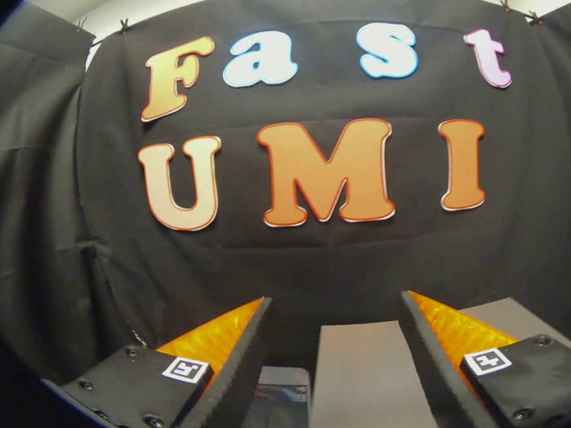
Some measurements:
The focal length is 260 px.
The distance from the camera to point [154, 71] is 70.8 centimetres.
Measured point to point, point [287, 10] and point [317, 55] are 25.0 centimetres apart.
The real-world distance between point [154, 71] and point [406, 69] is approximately 83.9 centimetres.
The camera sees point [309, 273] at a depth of 75.0 centimetres.
